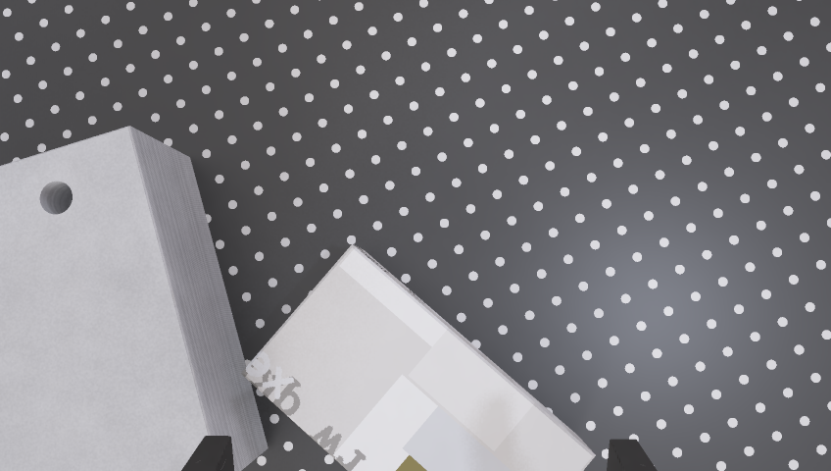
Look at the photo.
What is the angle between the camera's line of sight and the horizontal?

84°

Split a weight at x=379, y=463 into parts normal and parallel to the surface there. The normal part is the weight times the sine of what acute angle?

90°

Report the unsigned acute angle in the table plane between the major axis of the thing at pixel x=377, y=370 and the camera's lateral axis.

41°

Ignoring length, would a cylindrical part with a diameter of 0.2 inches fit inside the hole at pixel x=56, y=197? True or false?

true

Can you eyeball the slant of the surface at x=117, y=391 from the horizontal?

0°

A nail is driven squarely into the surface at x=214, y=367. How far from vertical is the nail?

90°

